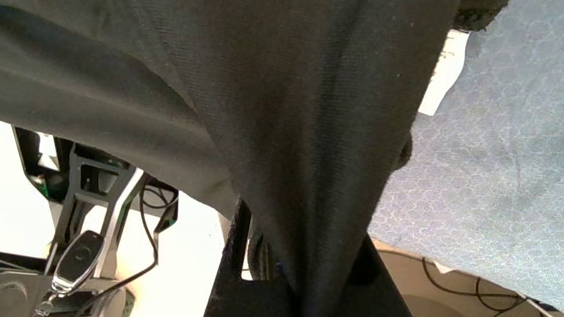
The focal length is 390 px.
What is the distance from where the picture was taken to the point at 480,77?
0.519 ft

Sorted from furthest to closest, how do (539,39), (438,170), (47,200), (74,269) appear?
1. (47,200)
2. (74,269)
3. (438,170)
4. (539,39)

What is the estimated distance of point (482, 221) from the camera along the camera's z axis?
0.20 metres

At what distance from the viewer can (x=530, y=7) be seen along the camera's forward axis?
14.1 cm

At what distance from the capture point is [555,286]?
219mm

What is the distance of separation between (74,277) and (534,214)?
34.7cm

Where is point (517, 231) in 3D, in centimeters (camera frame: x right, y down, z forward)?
(11.7, 3.6, 19.9)

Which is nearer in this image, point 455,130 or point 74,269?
point 455,130

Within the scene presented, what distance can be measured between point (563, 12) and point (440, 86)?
4.6 centimetres

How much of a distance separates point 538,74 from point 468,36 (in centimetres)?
3.0

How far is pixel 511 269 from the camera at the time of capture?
0.715ft

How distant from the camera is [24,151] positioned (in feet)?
2.33

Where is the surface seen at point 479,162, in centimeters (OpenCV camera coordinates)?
(8.9, 0.2, 18.0)

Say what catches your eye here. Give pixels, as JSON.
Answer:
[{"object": "garment", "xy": [259, 64]}]

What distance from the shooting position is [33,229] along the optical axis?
82.1cm

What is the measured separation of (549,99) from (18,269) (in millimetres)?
491

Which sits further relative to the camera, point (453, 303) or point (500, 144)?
point (453, 303)

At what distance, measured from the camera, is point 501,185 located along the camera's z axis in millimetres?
184
